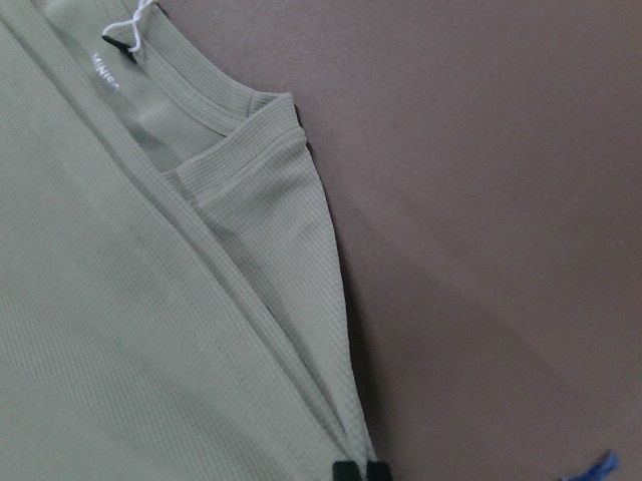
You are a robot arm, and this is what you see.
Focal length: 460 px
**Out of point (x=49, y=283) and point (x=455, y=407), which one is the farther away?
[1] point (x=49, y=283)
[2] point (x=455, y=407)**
[1]

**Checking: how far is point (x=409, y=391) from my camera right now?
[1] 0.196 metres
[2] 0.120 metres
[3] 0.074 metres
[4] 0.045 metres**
[1]

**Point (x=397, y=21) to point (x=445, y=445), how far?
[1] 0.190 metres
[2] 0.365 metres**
[1]

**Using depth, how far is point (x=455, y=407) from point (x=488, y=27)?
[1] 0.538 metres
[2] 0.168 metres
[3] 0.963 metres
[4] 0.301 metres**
[2]

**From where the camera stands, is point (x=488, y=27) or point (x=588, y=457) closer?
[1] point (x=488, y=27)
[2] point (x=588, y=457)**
[2]

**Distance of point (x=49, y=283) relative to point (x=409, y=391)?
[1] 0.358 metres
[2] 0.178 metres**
[2]

